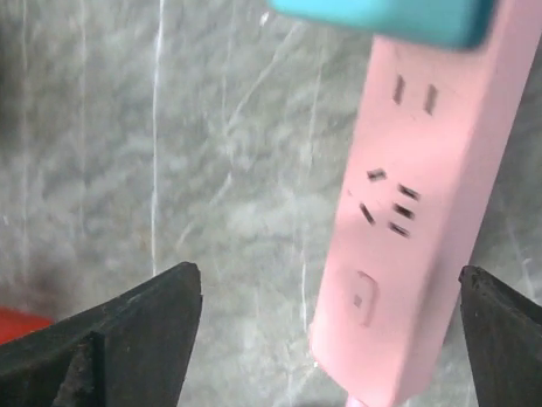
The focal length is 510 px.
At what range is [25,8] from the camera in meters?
0.26

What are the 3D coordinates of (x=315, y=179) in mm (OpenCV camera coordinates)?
(19, -10, 211)

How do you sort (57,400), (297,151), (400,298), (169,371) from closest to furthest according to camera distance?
(57,400) < (169,371) < (400,298) < (297,151)

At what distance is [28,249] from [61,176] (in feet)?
0.15

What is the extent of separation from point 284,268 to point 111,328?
0.424 ft

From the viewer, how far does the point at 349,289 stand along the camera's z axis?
0.570 feet

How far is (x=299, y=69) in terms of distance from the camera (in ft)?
0.68

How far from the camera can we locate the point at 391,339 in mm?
164

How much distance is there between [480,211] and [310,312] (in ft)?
0.31

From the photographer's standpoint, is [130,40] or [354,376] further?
[130,40]

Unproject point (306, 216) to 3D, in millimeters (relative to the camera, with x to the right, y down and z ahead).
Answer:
(16, 6, 216)

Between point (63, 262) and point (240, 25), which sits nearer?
point (240, 25)

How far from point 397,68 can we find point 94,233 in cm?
17.6

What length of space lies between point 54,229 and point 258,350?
12.1cm

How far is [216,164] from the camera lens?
229mm

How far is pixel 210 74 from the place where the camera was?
8.82 inches

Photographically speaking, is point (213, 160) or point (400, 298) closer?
point (400, 298)

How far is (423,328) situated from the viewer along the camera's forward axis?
161 millimetres

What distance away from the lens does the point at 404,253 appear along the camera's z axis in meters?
0.16

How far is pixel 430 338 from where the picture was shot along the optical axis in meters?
0.17

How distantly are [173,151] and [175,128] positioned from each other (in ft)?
0.04

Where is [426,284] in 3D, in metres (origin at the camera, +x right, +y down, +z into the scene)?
(0.049, 0.025, 0.153)

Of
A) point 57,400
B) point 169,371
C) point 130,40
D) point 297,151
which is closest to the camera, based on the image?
point 57,400
